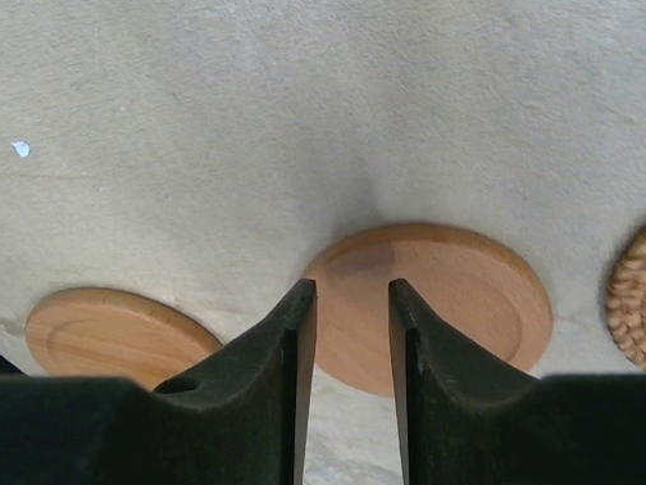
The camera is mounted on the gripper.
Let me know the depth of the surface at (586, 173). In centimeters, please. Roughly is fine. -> 13 cm
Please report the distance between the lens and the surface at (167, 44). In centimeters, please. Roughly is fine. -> 12 cm
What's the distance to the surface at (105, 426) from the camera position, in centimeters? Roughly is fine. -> 3 cm
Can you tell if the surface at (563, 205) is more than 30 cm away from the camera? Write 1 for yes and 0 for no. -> 0
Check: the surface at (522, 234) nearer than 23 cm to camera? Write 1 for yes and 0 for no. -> 1
